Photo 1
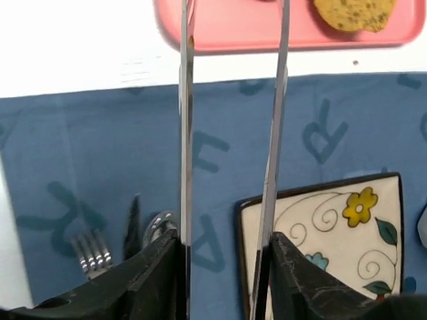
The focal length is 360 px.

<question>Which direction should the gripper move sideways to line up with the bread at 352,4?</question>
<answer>Right.</answer>
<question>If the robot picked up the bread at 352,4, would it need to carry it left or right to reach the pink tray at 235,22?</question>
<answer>Left.</answer>
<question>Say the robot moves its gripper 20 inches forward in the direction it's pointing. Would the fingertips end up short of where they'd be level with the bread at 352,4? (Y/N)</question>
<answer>N.</answer>
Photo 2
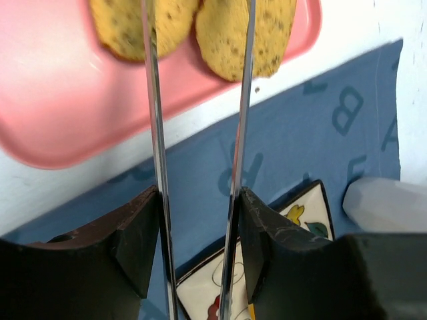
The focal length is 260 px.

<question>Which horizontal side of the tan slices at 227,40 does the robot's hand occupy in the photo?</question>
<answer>Left.</answer>
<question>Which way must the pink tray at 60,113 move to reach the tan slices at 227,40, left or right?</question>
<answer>Right.</answer>
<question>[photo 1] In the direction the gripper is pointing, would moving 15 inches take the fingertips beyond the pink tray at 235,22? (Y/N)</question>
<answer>Y.</answer>
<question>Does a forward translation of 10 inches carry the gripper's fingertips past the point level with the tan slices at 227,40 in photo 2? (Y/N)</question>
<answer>Y.</answer>
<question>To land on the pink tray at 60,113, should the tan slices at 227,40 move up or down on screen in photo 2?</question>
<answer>Down.</answer>
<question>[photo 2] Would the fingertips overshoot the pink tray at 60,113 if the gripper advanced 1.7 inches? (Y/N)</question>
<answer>N.</answer>
